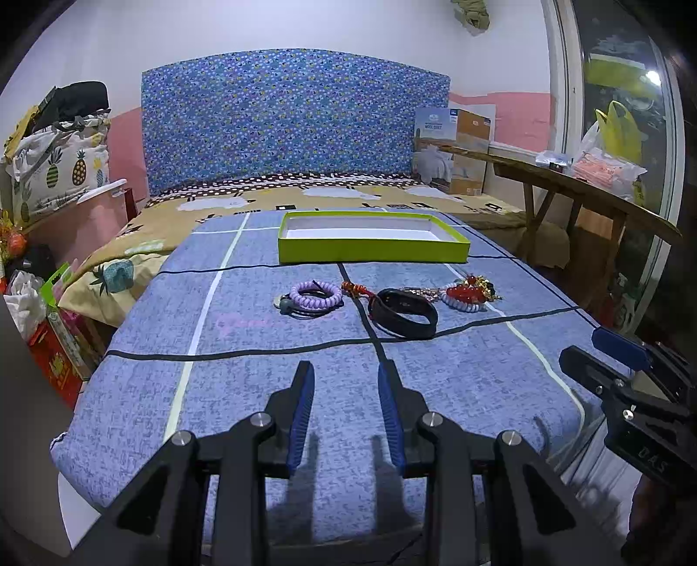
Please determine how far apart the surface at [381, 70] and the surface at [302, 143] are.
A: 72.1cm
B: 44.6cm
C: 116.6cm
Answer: A
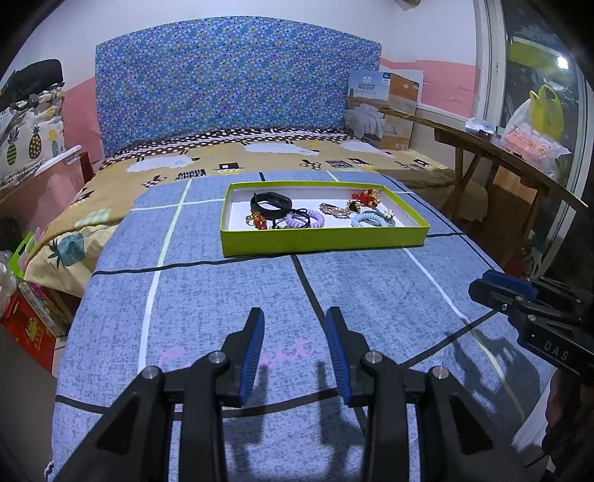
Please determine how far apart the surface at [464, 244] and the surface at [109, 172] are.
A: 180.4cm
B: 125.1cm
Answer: B
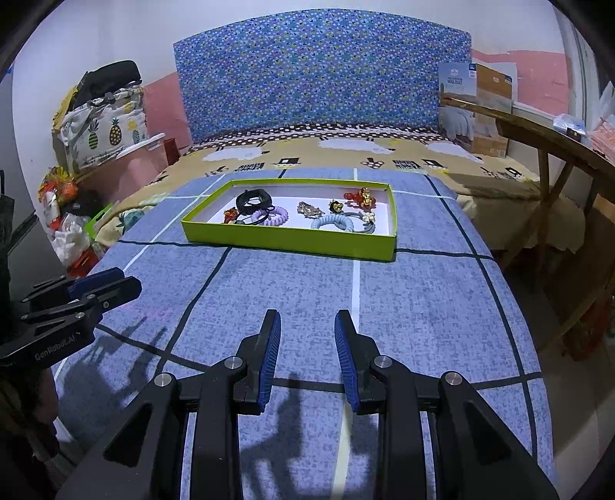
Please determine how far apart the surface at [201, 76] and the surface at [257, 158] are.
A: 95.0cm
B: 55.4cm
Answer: A
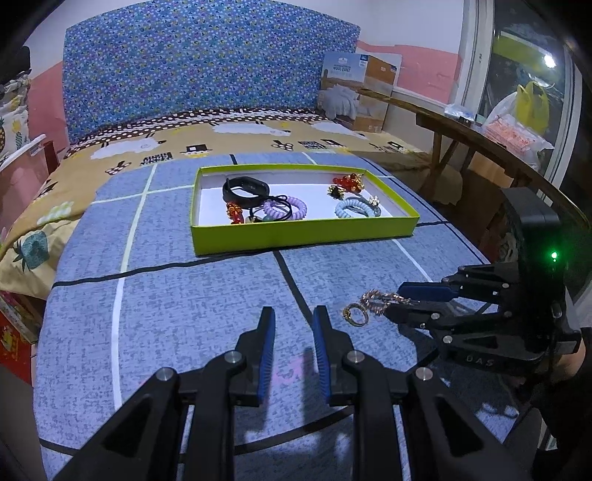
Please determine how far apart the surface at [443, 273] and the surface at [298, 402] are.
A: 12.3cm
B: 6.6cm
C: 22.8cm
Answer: C
